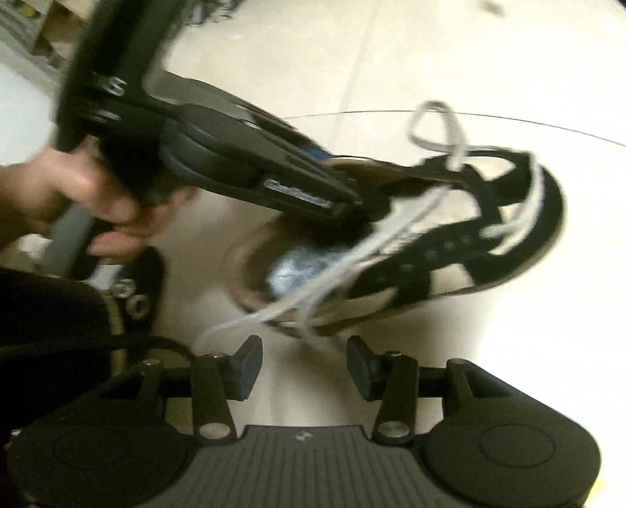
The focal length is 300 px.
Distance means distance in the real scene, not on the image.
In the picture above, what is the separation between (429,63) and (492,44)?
0.282 feet

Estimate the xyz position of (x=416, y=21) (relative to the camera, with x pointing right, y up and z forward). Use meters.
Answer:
(0.136, 0.302, 0.289)

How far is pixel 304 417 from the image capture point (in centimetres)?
20.5

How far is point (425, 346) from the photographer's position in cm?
18.7

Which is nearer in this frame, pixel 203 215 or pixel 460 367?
pixel 460 367

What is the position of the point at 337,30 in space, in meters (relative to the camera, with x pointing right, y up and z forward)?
(0.037, 0.319, 0.345)

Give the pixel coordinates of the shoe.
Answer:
[490, 245]

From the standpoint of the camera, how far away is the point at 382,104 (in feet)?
0.875

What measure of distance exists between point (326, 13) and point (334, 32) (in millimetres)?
84

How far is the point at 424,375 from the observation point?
0.083 metres

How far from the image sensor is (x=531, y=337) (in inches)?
6.13

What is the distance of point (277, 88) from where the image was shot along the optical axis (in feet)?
1.139

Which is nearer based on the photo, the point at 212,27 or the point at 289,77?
the point at 289,77

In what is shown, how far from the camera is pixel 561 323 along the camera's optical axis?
148 mm

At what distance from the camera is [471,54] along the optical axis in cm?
24.0

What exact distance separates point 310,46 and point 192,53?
1.298 ft

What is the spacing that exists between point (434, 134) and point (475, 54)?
0.132 meters

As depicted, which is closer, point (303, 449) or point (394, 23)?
point (303, 449)
